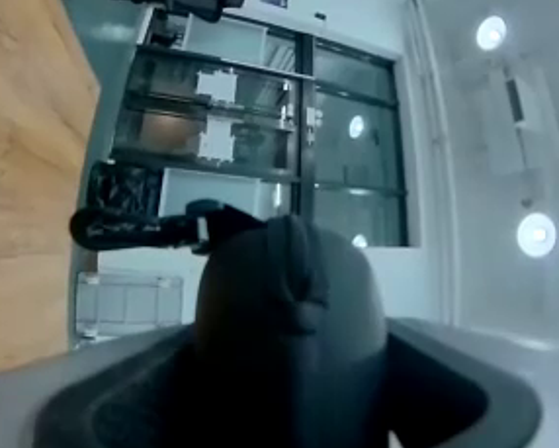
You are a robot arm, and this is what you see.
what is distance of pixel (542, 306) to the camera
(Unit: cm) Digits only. 277.1
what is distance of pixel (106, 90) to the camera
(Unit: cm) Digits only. 270.2
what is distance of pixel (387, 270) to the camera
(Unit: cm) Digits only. 386.8
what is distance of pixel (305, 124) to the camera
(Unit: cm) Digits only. 394.4
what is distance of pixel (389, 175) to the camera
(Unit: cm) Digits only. 442.4
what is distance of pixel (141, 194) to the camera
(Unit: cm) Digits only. 311.1
